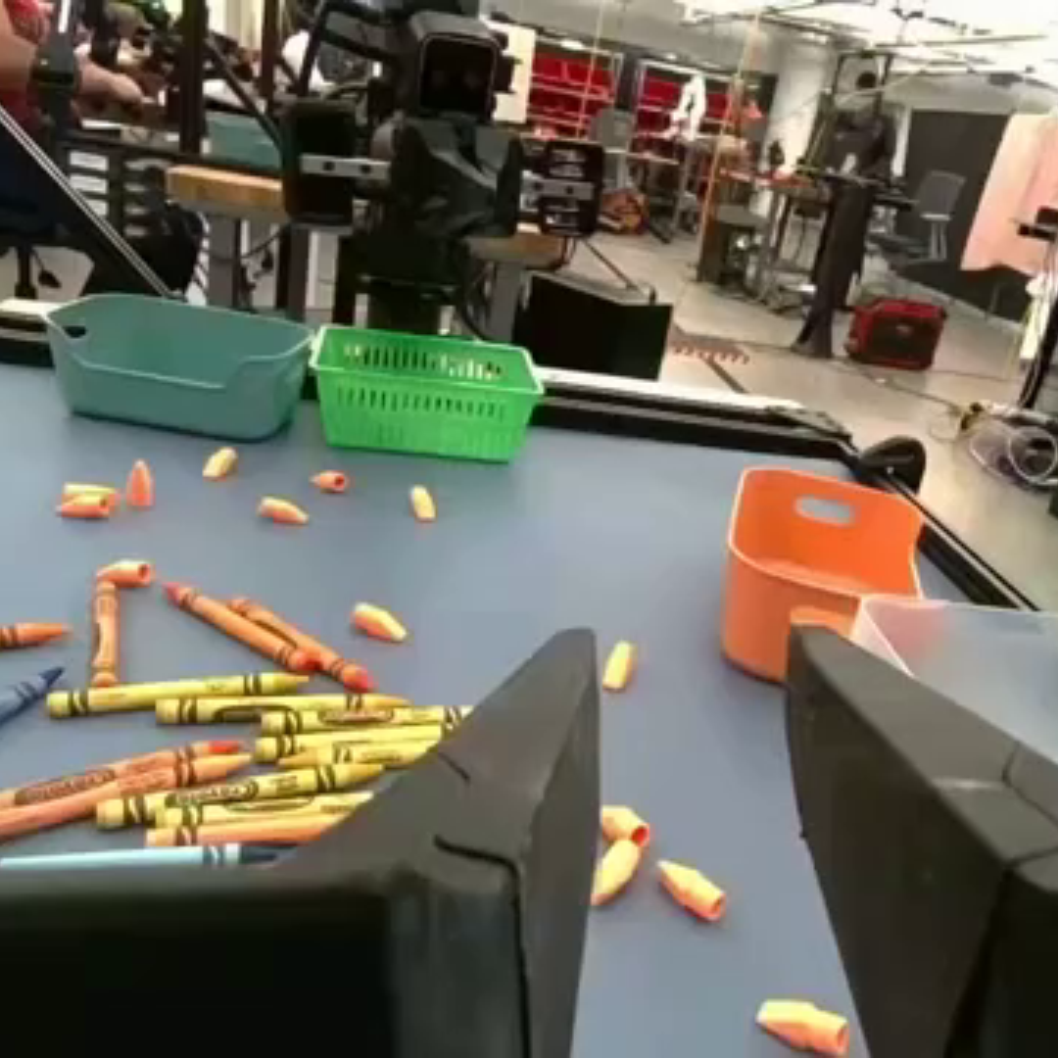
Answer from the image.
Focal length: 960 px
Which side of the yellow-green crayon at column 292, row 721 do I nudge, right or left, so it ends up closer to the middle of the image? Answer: left
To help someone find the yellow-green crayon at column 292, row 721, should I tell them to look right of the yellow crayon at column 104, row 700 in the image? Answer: yes
